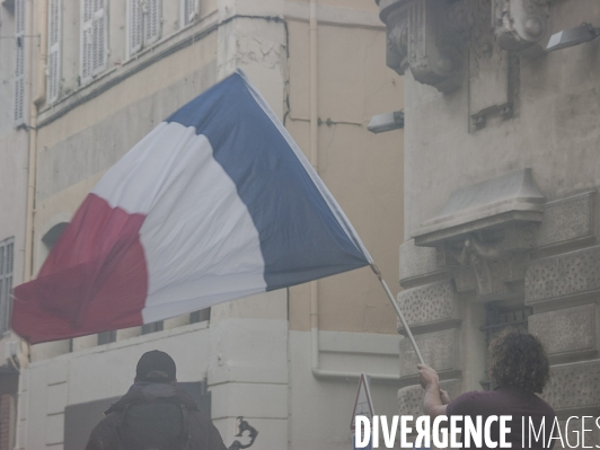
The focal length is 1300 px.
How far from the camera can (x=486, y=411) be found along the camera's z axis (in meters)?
4.95

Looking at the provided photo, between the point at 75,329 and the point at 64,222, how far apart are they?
35.1ft

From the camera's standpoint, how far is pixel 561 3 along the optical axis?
9.45m

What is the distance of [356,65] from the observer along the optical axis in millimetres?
15206

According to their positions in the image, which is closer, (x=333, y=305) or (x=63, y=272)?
(x=63, y=272)

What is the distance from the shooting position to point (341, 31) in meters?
15.2

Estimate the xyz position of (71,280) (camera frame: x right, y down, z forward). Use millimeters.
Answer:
(-1308, 317, 7460)

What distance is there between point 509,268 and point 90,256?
3513mm

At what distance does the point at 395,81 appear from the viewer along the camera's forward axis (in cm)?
1541

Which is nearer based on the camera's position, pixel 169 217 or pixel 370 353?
pixel 169 217

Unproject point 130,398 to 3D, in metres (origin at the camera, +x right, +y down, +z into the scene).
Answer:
(-0.90, 0.93, 6.94)

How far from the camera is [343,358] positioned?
47.8 feet

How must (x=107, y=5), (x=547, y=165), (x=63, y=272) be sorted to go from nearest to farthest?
(x=63, y=272) → (x=547, y=165) → (x=107, y=5)

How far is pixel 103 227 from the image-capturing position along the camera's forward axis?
25.0 feet

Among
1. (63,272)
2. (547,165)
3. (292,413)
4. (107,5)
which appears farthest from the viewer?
(107,5)

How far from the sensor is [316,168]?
1463cm

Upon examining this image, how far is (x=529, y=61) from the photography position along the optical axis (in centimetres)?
964

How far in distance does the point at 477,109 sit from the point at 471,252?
113 centimetres

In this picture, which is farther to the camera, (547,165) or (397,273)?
(397,273)

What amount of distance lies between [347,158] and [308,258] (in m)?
7.57

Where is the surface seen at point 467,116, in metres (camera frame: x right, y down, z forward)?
(1.33, -0.86, 10.29)

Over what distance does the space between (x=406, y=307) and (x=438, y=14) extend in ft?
7.94

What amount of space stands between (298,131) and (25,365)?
6.46 m
